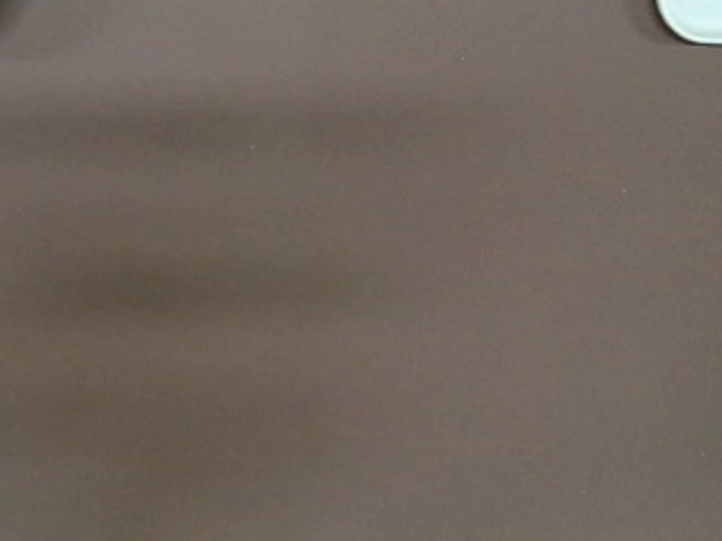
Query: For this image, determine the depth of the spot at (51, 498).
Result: 59.2cm
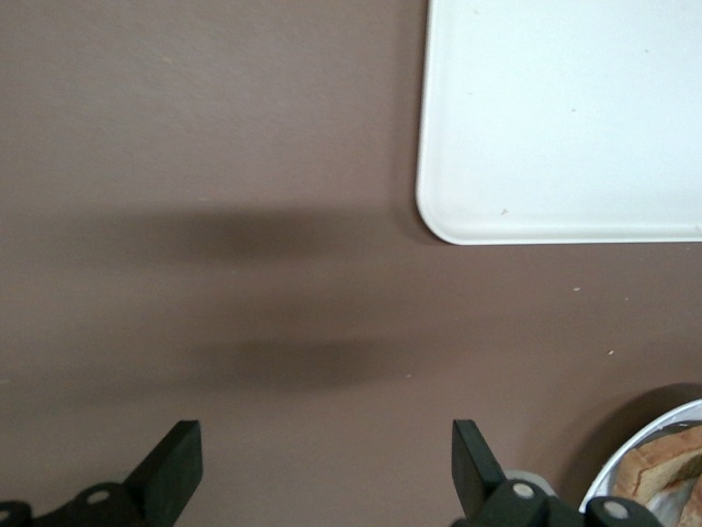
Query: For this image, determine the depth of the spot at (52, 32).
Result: 19.3cm
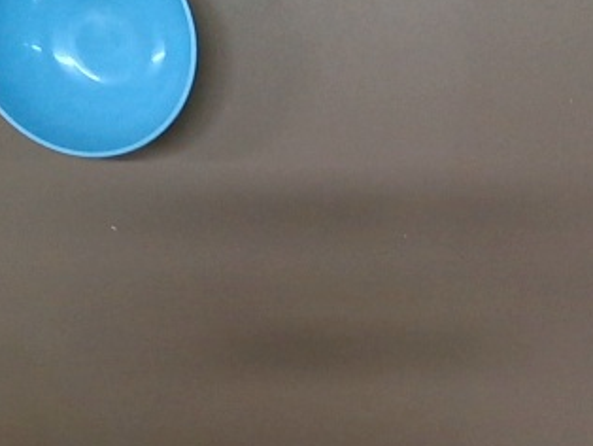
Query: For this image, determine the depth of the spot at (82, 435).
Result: 57.8cm
